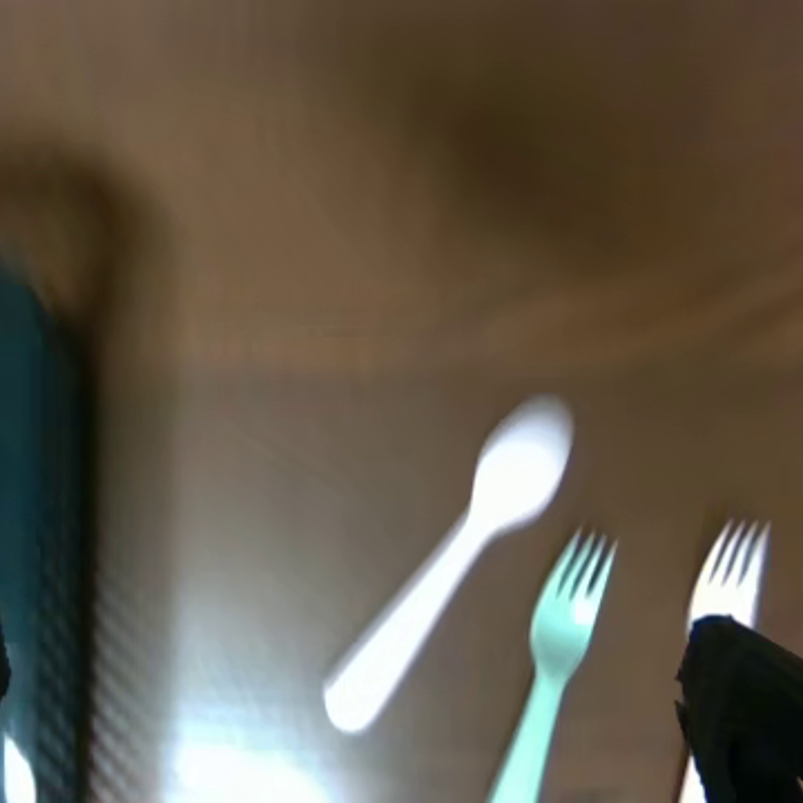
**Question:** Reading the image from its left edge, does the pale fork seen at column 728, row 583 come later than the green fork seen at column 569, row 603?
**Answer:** Yes.

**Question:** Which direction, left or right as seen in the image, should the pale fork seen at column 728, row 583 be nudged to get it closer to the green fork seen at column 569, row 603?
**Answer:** Left.

